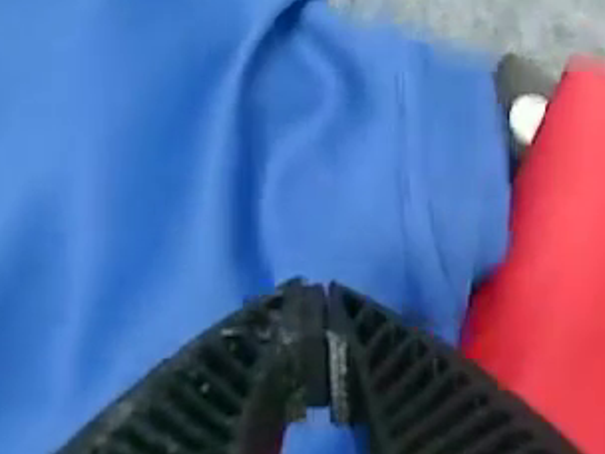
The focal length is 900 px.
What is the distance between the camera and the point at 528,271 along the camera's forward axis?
0.19 meters

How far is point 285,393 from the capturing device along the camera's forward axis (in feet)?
0.39

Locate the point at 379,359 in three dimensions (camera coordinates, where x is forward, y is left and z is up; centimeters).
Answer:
(12.1, -1.0, -1.8)

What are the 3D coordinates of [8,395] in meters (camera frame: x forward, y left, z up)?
(0.197, 0.061, -0.035)

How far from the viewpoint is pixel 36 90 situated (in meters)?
0.20

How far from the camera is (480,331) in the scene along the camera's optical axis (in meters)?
0.19

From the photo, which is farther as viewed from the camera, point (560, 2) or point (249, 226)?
point (560, 2)

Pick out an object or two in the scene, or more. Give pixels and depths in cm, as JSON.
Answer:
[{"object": "blue shirt", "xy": [4, 102], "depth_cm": 19.8}]

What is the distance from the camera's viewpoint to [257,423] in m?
0.11

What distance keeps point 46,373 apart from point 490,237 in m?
0.10

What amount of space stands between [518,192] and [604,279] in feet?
0.09

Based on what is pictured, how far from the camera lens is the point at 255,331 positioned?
124 millimetres

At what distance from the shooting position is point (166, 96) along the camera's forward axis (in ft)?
0.64

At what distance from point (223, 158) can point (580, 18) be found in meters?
0.11

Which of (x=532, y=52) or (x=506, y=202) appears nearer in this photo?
(x=506, y=202)

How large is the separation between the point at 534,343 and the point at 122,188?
0.09 metres

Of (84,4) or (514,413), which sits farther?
(84,4)

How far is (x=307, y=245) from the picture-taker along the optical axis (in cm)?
18.5
